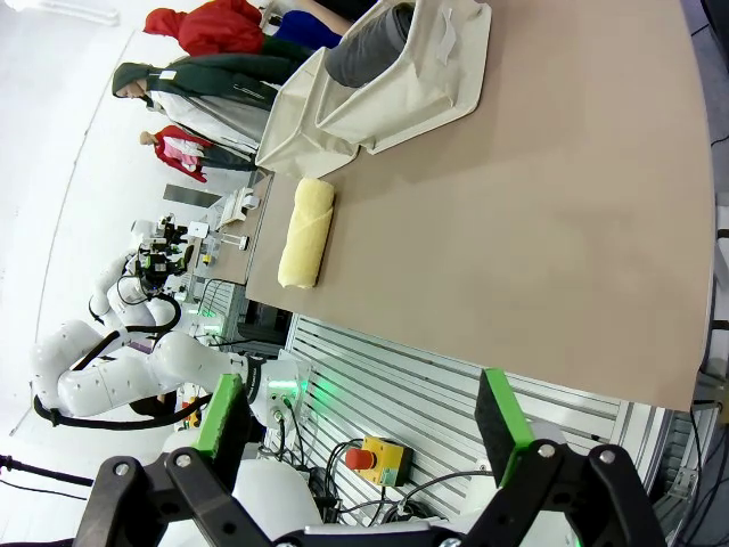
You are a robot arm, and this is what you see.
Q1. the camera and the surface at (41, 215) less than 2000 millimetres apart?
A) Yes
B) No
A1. B)

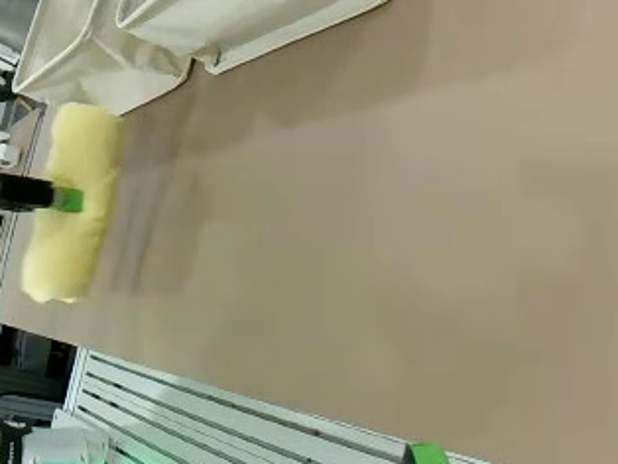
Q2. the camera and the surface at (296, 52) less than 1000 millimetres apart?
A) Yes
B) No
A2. A)

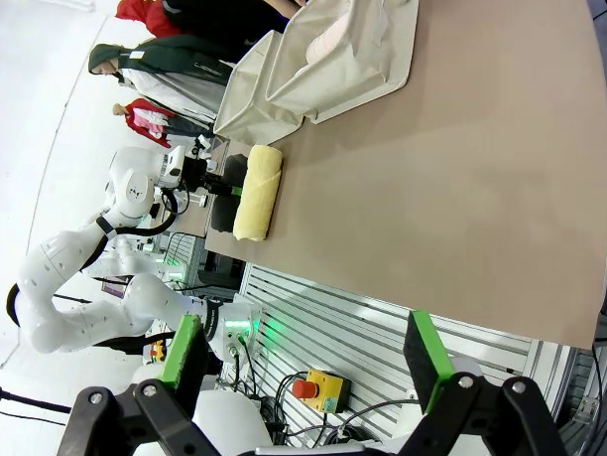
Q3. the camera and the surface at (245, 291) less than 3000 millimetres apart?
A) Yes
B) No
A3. A)

